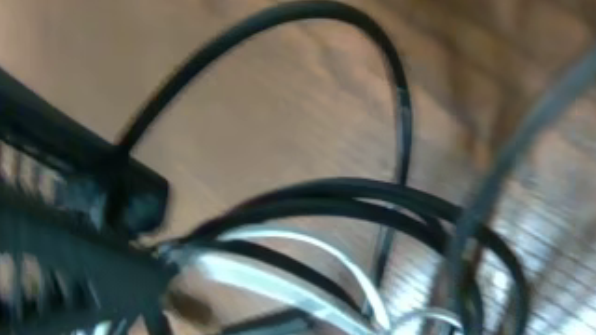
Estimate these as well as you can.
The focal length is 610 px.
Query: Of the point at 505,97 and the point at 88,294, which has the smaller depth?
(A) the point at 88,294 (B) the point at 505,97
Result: A
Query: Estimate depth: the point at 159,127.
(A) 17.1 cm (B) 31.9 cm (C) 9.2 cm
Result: B
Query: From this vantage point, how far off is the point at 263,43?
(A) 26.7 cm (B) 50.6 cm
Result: A
